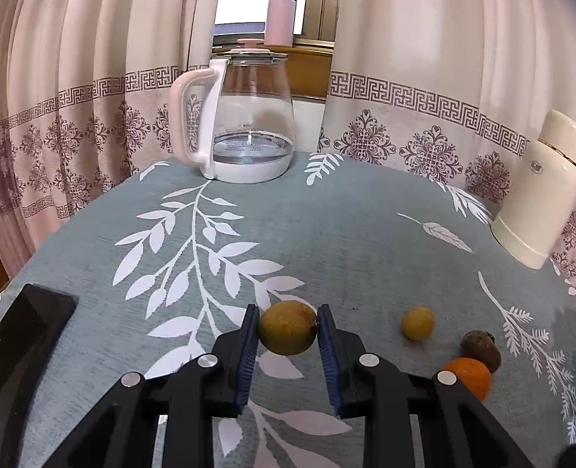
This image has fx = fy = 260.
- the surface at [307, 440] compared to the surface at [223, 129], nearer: the surface at [307, 440]
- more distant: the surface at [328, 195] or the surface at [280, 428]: the surface at [328, 195]
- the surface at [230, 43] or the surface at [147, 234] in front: the surface at [147, 234]
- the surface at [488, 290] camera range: 21.3 cm
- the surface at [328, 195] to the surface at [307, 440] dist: 28.8 cm
